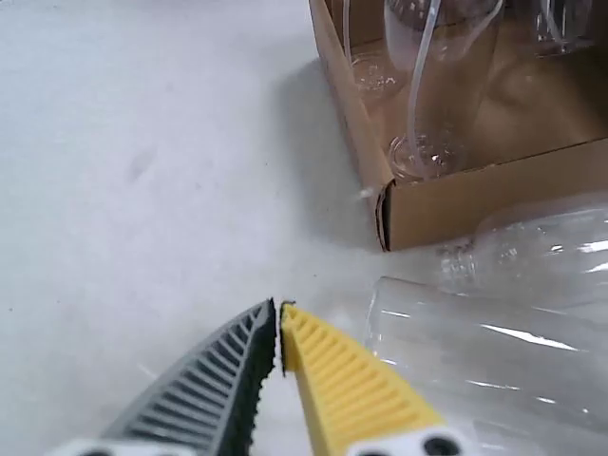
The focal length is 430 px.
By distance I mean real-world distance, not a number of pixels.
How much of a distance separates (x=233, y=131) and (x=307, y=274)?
0.428 ft

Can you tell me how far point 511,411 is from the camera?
0.175m

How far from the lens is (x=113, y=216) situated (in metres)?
0.281

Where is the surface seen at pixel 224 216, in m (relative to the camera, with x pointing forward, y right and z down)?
(0.266, -0.050, -0.009)

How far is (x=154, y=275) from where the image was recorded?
9.78 inches

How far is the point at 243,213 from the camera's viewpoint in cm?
26.4

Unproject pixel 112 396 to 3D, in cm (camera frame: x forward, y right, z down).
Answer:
(21.3, -9.5, 8.2)

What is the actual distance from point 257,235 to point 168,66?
0.643ft

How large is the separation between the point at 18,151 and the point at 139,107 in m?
0.099

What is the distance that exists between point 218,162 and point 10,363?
0.548ft

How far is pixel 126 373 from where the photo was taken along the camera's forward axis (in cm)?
21.8

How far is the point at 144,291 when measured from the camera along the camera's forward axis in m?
0.243

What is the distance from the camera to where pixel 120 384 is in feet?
0.707

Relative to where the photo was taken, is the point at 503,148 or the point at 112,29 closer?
the point at 503,148

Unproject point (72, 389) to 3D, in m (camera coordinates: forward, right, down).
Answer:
(0.220, -0.119, 0.081)

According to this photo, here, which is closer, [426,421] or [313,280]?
[426,421]

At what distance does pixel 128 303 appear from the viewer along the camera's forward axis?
241mm

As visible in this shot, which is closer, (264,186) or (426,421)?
(426,421)

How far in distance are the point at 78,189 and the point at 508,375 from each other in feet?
0.937

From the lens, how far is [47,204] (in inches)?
11.69

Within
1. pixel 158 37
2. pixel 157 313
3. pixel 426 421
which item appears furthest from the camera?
pixel 158 37

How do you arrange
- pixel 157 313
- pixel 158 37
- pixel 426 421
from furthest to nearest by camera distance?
1. pixel 158 37
2. pixel 157 313
3. pixel 426 421

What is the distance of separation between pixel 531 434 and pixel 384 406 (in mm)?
115
